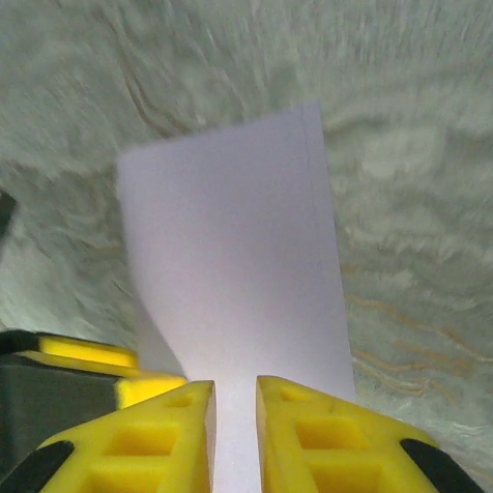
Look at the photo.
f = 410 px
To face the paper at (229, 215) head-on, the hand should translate 0.2 centimetres to the left and 1.3 centimetres up.
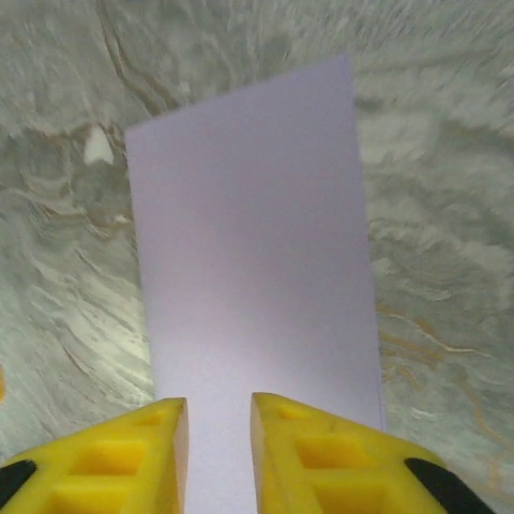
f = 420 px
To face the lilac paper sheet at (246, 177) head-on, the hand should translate 1.1 centimetres to the right and 3.4 centimetres up.
